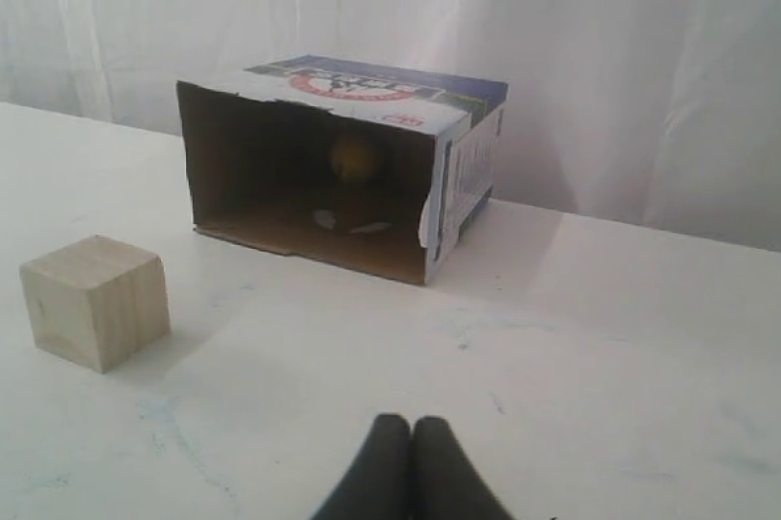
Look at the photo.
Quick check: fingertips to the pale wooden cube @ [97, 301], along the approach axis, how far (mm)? 280
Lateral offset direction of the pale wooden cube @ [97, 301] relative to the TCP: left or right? left
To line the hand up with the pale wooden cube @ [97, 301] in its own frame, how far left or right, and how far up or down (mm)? left by 192, then down by 79
